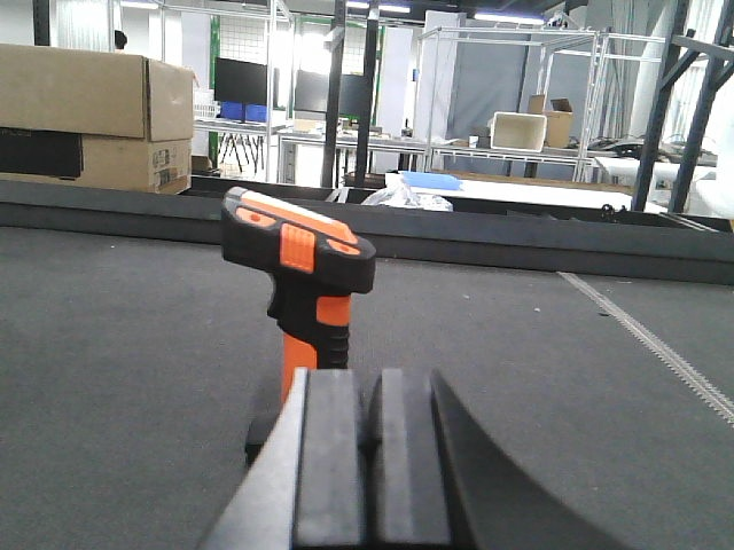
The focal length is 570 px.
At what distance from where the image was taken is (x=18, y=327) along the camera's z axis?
0.583 meters

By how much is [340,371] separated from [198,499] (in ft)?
0.966

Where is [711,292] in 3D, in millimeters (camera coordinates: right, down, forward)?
(537, 53, 894)

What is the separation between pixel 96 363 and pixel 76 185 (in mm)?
556

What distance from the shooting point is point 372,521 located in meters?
0.077

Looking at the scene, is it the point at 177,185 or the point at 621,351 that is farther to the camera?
the point at 177,185

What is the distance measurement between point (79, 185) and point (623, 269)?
3.033 ft

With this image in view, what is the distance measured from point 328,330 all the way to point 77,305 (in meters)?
0.415

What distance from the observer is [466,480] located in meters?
0.080

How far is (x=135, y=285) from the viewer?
73.1 centimetres

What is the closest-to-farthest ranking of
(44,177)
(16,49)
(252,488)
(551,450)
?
(252,488), (551,450), (16,49), (44,177)

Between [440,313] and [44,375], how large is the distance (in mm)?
433

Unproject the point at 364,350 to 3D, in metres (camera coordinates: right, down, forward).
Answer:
(-0.003, 0.096, 0.593)

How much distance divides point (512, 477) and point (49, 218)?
103.5cm

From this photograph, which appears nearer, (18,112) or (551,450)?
(551,450)

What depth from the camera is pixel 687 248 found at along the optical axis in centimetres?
94.4

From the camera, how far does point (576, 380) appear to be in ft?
1.839

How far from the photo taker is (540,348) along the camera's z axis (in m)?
0.630

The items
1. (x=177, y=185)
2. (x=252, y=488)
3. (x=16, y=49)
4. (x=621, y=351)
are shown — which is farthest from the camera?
(x=177, y=185)

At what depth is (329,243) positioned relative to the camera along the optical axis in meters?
0.344

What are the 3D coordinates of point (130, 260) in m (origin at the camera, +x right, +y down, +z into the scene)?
(-0.344, 0.003, 0.830)

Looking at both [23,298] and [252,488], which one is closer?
[252,488]

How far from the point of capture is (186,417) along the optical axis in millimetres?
446
